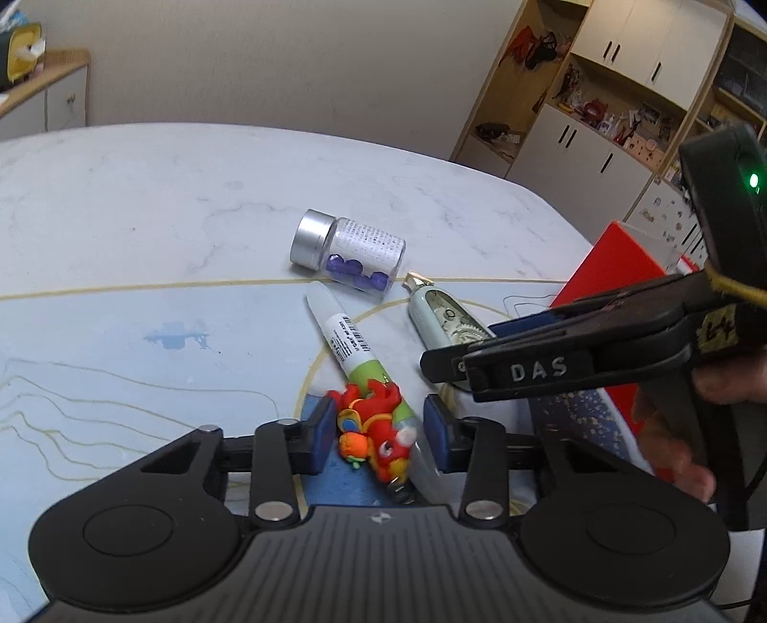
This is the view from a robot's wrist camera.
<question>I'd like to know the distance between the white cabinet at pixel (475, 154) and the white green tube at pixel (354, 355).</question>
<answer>about 3006 mm</answer>
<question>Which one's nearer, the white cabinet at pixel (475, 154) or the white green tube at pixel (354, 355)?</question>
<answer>the white green tube</answer>
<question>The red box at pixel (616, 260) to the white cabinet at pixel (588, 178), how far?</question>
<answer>about 2104 mm</answer>
